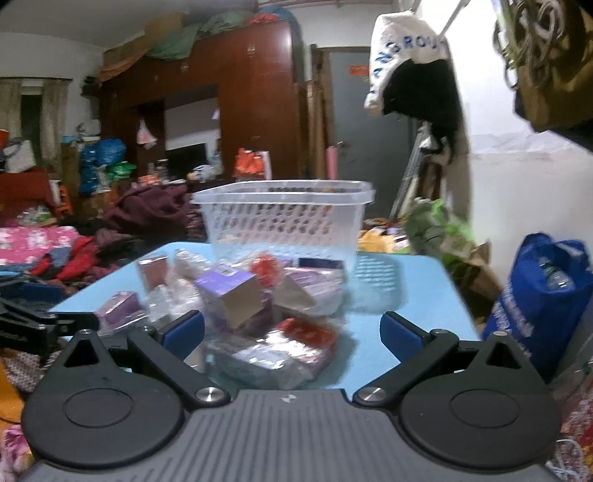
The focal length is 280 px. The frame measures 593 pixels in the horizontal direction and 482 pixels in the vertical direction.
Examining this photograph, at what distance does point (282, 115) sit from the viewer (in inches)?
90.91

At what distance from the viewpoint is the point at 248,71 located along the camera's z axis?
7.272ft

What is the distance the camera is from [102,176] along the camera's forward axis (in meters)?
2.537

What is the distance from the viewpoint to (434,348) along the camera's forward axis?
75 mm

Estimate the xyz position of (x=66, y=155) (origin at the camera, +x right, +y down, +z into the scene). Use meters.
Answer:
(-2.931, -1.187, 2.490)

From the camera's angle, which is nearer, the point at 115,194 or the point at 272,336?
the point at 272,336

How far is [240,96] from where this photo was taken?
7.611ft

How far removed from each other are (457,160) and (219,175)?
2225 mm

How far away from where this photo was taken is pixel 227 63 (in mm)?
2223

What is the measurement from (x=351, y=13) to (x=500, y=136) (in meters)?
2.693

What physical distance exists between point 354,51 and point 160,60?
2.148 m

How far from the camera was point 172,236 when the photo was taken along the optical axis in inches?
42.93

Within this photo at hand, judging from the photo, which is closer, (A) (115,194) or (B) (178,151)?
(A) (115,194)

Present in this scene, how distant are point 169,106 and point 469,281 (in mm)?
3566

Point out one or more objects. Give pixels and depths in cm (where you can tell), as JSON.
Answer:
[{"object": "blue bag", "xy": [545, 293]}, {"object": "red packet", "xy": [297, 337], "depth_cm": 23.9}, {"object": "purple box", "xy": [232, 297], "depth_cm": 22.1}, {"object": "basket", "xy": [284, 219], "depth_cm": 39.0}]

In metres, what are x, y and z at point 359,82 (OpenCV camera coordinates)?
(0.640, -1.635, 2.320)

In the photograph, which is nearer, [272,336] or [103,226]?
[272,336]

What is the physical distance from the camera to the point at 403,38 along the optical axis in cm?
99.3
